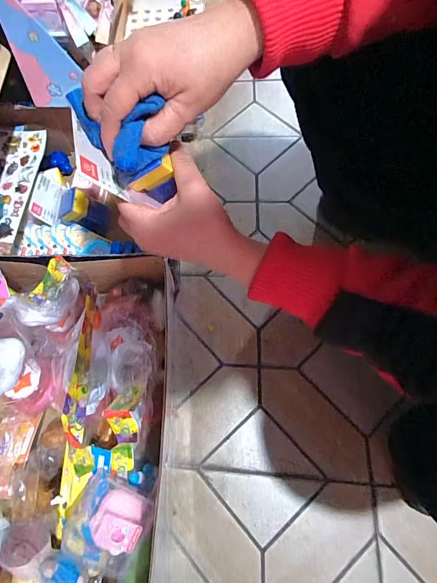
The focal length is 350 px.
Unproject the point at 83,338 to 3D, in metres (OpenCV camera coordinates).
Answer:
(-0.143, 0.047, 0.349)

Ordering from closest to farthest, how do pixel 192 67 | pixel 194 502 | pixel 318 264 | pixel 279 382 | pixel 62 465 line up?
pixel 192 67 < pixel 318 264 < pixel 62 465 < pixel 194 502 < pixel 279 382

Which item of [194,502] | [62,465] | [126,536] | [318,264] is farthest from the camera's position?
[194,502]

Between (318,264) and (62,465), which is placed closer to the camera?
(318,264)

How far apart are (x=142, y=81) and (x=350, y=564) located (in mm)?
614

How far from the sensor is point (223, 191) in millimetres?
659

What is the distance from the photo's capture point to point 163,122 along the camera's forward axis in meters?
0.258

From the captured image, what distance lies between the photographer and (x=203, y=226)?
29.8 centimetres

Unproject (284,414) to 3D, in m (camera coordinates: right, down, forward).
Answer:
(0.089, 0.181, 0.561)

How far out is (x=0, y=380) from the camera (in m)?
0.414

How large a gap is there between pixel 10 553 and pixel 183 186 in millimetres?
433

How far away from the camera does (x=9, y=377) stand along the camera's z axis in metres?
0.420

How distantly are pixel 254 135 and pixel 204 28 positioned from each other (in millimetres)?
480

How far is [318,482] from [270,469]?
64mm

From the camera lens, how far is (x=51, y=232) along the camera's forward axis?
53.5 centimetres

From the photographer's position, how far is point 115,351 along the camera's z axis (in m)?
0.453

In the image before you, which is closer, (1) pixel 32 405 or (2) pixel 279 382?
(1) pixel 32 405

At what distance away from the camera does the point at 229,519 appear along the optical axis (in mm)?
515

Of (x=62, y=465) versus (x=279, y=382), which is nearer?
(x=62, y=465)

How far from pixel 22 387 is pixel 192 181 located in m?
0.372

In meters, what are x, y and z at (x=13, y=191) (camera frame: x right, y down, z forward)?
(-0.329, -0.162, 0.509)

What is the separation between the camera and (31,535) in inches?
15.66

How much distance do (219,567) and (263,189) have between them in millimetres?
592
